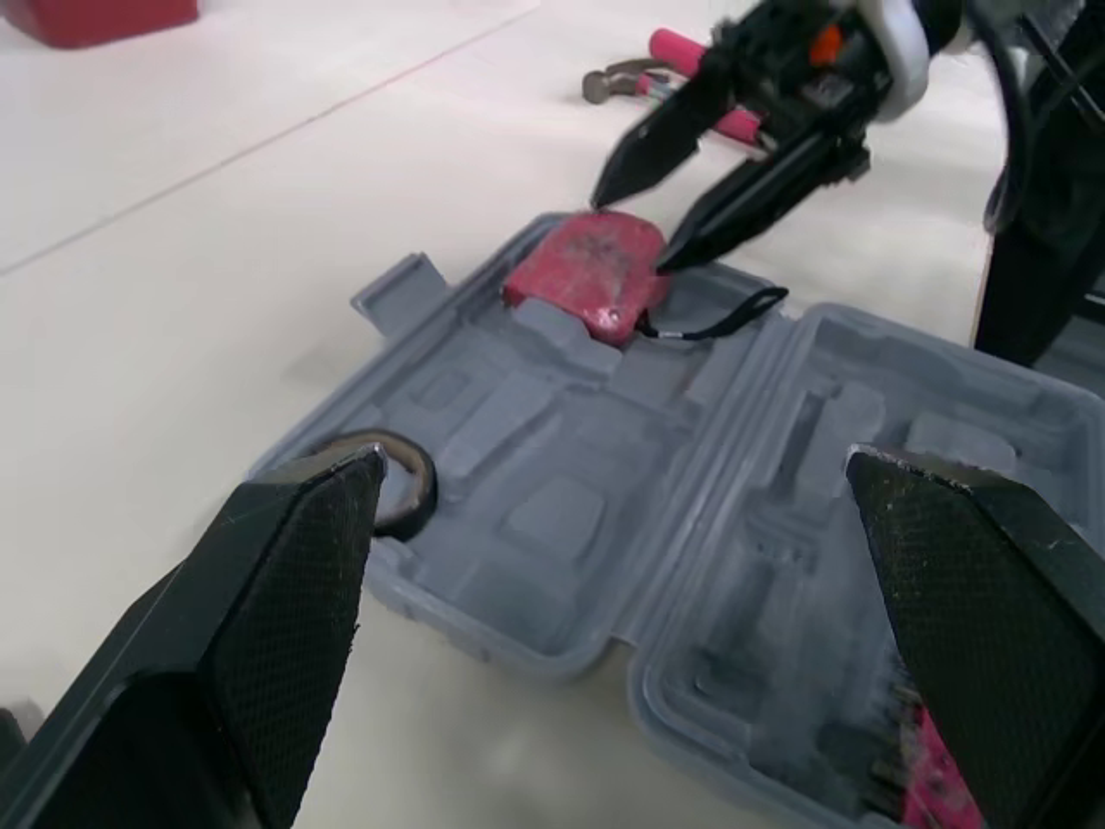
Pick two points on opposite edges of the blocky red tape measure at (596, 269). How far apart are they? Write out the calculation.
Physical span ≈ 5.9 cm
Edges: (538, 246), (663, 296)
Span in pixels = sqrt((663 - 538)^2 + (296 - 246)^2) = 135 px
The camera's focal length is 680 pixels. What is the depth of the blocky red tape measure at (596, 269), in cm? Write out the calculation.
Distance from the camera = focal length * physical span / span in pixels = 680 * 5.9 / 135 = 29.7 cm
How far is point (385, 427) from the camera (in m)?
0.235
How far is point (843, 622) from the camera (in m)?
0.197
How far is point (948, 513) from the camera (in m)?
0.078
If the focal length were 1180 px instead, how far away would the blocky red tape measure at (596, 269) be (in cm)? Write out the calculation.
Distance from the camera = focal length * physical span / span in pixels = 1180 * 5.9 / 135 = 51.6 cm
